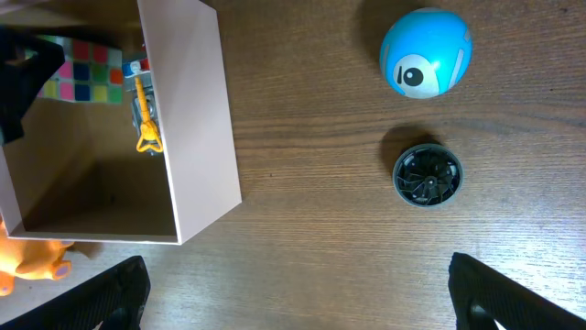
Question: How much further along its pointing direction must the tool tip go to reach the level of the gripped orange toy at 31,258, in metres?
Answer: around 0.190 m

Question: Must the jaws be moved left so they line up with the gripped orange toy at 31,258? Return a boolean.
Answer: true

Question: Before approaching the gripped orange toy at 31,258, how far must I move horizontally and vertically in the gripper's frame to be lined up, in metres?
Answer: 0.300 m to the left and 0.169 m down

